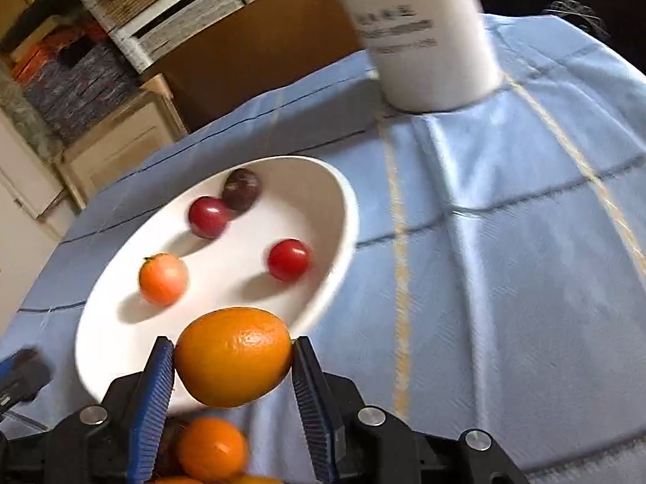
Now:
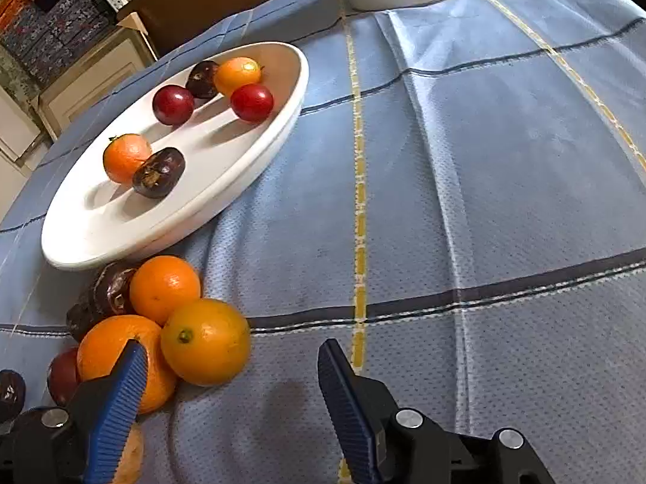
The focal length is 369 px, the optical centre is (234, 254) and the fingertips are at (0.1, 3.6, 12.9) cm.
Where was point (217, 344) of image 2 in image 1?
out of view
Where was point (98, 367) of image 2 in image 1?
out of view
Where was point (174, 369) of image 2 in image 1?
out of view
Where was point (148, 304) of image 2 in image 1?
[198, 469]
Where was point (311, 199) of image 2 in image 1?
[352, 363]
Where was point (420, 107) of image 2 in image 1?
[465, 259]
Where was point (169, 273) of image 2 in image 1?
[217, 440]
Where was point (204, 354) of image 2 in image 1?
out of view
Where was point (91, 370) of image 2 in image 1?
out of view
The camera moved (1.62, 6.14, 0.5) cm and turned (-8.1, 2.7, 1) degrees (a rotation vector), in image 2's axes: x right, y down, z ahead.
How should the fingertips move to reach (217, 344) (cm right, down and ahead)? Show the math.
In image 1: out of view, so can't triangulate
Estimated depth ≈ 13.6 cm
Right of the camera = (x - centre x) × depth / focal length = (217 - 234) × 13.6 / 369 = -0.6 cm
Down from the camera = (y - centre y) × depth / focal length = (344 - 254) × 13.6 / 369 = 3.3 cm
Offset = (right, down, depth) - fingertips = (-0.6, 3.3, 13.6) - (0.1, 3.6, 12.9) = (-0.7, -0.3, 0.7) cm
Is that point where the fingertips would close? maybe
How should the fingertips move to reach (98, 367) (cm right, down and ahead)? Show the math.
In image 1: out of view, so can't triangulate
Estimated depth ≈ 14.4 cm
Right of the camera ≈ -5.8 cm
Down from the camera ≈ 4.8 cm
Offset = (right, down, depth) - fingertips = (-5.8, 4.8, 14.4) - (0.1, 3.6, 12.9) = (-5.9, 1.2, 1.5) cm
Is that point where the fingertips would close? no
